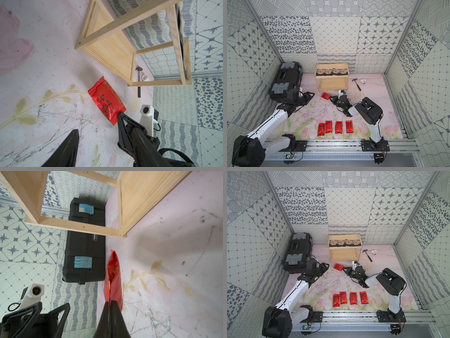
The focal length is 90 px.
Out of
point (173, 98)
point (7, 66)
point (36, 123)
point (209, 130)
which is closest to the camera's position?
point (7, 66)

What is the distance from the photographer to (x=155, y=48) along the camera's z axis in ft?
1.434

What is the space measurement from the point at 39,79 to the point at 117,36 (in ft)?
0.990

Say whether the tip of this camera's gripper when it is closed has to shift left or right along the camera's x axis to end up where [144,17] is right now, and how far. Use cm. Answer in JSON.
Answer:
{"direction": "right", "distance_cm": 5.4}

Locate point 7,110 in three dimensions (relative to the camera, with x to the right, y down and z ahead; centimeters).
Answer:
(-16.9, 4.2, 14.3)

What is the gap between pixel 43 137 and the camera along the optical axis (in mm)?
181

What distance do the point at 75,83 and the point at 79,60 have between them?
0.203ft

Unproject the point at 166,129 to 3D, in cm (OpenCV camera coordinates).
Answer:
(40.6, 31.9, 73.2)

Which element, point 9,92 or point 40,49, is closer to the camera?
point 9,92

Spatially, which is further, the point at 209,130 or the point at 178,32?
the point at 209,130

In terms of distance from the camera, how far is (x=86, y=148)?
261mm

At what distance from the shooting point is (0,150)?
0.135m

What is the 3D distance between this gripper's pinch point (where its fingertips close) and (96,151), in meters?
0.244

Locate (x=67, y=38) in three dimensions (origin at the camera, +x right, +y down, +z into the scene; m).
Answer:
(-0.110, -0.105, 0.227)

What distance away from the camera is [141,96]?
59.4cm

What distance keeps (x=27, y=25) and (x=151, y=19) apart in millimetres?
469

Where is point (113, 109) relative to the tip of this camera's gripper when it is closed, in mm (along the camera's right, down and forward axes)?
(11, 9, 132)

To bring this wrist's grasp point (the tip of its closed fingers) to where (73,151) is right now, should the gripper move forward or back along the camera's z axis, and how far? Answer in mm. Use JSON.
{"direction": "back", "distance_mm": 17}

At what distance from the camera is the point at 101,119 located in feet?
1.025

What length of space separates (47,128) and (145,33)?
562 millimetres

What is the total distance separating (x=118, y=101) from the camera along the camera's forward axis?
0.777 feet

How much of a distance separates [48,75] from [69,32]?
0.382 ft

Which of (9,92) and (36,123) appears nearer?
(9,92)

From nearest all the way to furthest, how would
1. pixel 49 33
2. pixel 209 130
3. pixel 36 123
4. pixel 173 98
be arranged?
pixel 36 123 → pixel 49 33 → pixel 209 130 → pixel 173 98

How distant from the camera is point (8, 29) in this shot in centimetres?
14.4

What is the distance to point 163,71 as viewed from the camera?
2.649 ft

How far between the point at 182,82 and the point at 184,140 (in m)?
0.549
